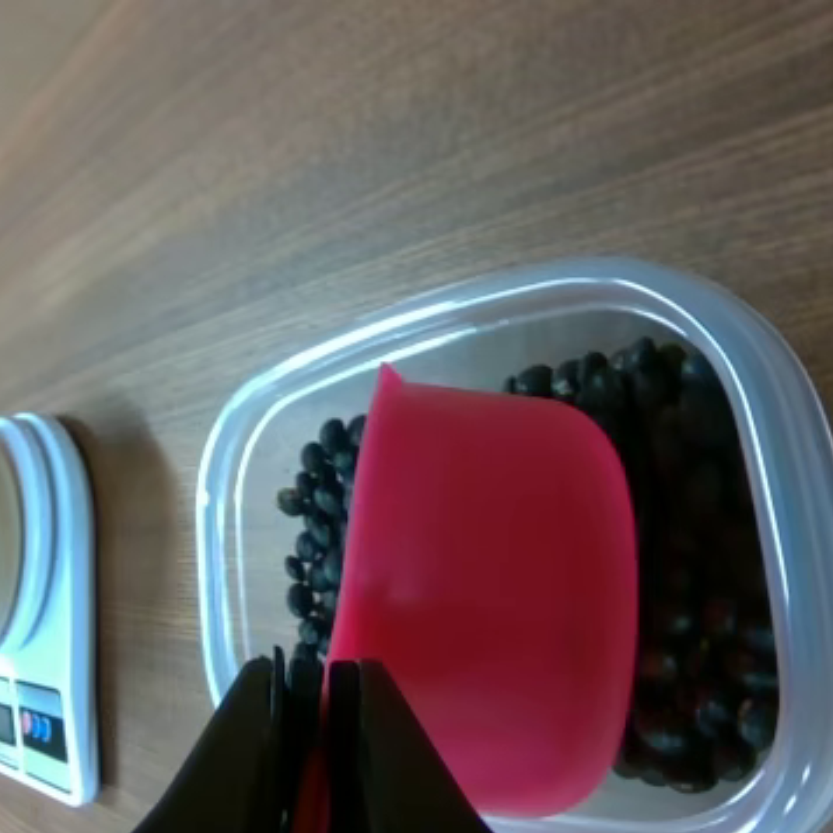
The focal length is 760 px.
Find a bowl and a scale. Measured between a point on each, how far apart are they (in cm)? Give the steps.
Bowl: at (542, 313), depth ≈ 16.5 cm
Scale: at (33, 715), depth ≈ 42.6 cm
Gap in the image plane ≈ 28.4 cm
Depth gap = 42.6 − 16.5 = 26.1 cm
Distance = √(gap in the image plane² + depth gap²) = √(28.4² + 26.1²) = 38.6 cm
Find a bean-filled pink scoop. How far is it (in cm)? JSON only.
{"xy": [491, 579], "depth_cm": 12.4}
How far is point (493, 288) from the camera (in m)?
0.164
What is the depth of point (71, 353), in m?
0.476
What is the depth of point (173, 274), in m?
0.391
